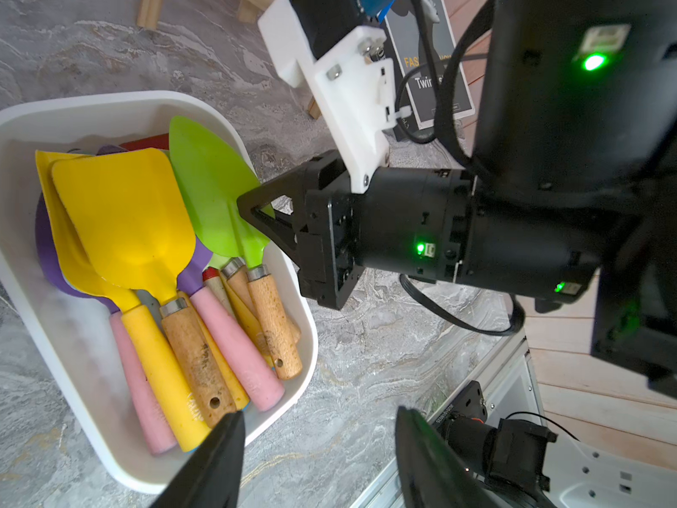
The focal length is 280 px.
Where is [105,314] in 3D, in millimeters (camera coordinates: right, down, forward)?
(-182, 44, 209)

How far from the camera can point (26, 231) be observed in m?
0.177

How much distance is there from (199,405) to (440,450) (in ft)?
0.580

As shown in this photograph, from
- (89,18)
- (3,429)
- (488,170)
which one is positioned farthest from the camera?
(89,18)

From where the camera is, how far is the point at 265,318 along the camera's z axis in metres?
0.227

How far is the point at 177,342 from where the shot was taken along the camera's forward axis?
189mm

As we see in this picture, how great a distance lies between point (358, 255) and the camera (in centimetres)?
15.4

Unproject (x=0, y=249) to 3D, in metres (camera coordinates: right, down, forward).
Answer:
(-0.180, -0.002, 0.139)

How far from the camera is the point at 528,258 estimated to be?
0.120 m

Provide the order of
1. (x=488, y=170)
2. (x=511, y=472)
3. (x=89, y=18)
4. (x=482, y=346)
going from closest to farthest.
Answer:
(x=488, y=170)
(x=89, y=18)
(x=511, y=472)
(x=482, y=346)

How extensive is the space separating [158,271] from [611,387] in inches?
30.13

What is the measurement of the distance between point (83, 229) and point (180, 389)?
114 millimetres

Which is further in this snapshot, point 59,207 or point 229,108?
point 229,108

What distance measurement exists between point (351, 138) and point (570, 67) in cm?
7.7

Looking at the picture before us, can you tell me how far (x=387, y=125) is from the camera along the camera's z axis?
0.505 feet

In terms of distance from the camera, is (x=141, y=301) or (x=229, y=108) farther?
(x=229, y=108)

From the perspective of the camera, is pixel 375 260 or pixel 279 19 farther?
pixel 375 260

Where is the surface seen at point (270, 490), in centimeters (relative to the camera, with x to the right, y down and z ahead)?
(-6.8, 22.0, 27.5)

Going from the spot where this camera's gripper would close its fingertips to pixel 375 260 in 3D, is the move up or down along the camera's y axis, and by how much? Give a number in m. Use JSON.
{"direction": "up", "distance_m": 0.049}

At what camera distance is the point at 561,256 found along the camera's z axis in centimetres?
11.6

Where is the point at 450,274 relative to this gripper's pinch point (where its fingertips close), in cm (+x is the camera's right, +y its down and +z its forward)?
(5.9, -4.3, 4.4)

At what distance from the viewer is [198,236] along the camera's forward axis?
20.4 cm

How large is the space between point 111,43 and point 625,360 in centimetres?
38.3

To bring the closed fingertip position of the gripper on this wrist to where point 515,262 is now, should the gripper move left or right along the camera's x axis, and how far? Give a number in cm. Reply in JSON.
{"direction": "right", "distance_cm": 7.9}

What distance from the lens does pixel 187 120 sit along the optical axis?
0.186 metres

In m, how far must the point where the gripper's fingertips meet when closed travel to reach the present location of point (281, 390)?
0.142

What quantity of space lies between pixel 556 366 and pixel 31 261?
2.665ft
